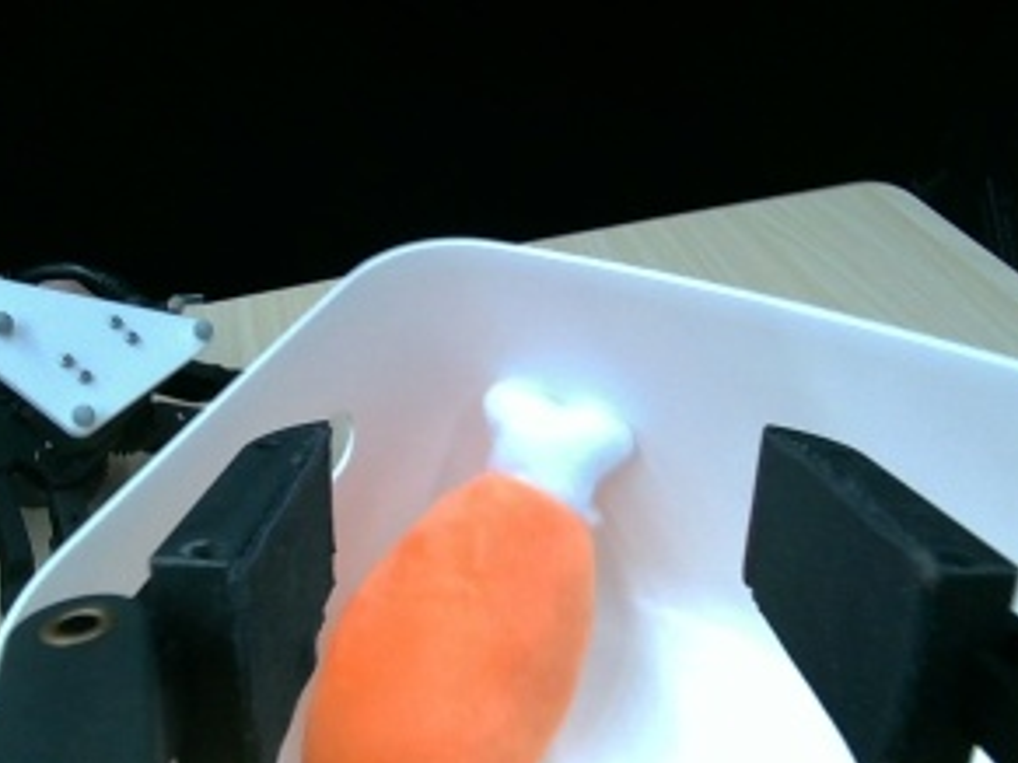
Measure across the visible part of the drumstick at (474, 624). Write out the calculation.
True size ≈ 7.4 cm
Endpoints: (358, 591), (583, 656)
Size in the image = √((583 − 358)² + (656 − 591)²) = 234 px
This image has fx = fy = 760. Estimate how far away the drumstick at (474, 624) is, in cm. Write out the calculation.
Depth = focal length × true size / size in the image = 760 × 7.4 / 234 = 24.0 cm
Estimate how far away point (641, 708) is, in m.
0.276
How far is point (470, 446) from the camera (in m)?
0.285
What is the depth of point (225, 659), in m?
0.070
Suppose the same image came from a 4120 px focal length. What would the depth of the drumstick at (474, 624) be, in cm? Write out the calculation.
Depth = focal length × true size / size in the image = 4120 × 7.4 / 234 = 130.3 cm
